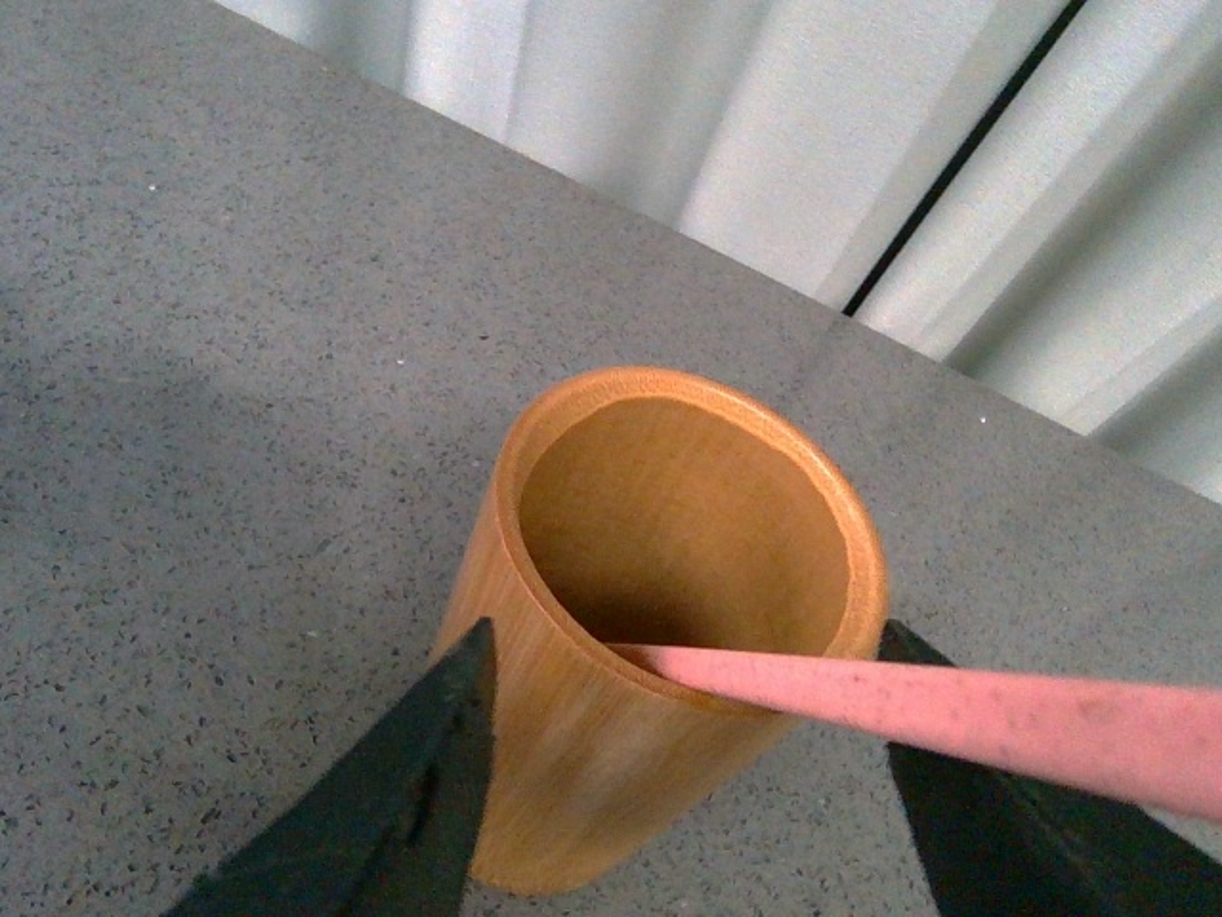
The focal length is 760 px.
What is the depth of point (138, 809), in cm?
19.1
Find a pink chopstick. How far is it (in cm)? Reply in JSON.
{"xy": [1135, 744], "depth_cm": 4.5}
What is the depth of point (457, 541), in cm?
27.5
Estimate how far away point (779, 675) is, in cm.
8.8
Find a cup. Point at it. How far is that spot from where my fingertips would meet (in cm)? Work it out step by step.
Where the fingertips would meet: pixel (672, 639), depth ≈ 10.0 cm
Cup: pixel (655, 511), depth ≈ 18.9 cm
Forward = object depth - fingertip depth = 18.9 - 10.0 = 8.9 cm
Right of the fingertips ≈ 0.3 cm
Down from the fingertips ≈ -1.2 cm
Total distance = sqrt(forward^2 + right^2 + down^2) = sqrt(8.9^2 + 0.3^2 + (-1.2)^2) = 9.0 cm
